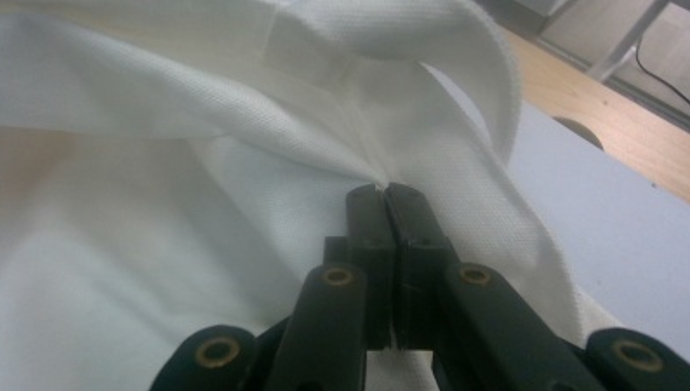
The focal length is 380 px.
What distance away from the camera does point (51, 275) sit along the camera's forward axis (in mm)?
154

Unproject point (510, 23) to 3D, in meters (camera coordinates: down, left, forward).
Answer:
(-0.691, -0.664, 1.499)

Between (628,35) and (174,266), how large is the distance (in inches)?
64.97

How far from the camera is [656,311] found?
18.3 cm

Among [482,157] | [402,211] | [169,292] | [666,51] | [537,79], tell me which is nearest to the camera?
[402,211]

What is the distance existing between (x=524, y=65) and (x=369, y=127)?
24.0 cm

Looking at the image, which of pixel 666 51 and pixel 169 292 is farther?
pixel 666 51

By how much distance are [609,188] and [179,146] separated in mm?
241

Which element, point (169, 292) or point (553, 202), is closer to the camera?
point (169, 292)

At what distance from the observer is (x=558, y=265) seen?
11.8 centimetres

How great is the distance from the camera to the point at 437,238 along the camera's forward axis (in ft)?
0.265

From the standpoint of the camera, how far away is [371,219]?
90 mm

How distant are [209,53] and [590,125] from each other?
0.895 ft

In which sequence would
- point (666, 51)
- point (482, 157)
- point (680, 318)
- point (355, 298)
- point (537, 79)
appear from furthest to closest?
point (666, 51) → point (537, 79) → point (680, 318) → point (482, 157) → point (355, 298)

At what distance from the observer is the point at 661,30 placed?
1527 mm

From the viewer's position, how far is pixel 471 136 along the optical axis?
12.9cm

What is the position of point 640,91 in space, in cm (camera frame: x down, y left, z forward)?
(-37.5, -106.3, 133.4)

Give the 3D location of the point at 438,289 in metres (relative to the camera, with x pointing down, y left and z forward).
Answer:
(0.018, -0.018, 0.072)

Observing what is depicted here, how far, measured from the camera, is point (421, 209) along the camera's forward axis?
3.66 inches

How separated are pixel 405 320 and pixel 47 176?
0.592 feet

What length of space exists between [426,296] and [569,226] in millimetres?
167

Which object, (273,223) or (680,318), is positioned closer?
(273,223)

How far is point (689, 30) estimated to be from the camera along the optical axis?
1.548 meters
